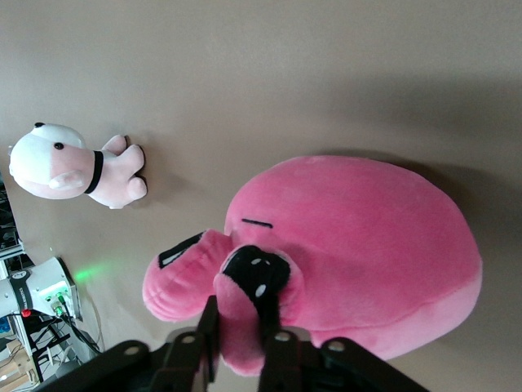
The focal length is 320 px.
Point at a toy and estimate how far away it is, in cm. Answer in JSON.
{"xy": [364, 251], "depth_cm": 18.6}
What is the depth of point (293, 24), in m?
0.291
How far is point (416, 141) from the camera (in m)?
0.247
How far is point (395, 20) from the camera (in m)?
0.235
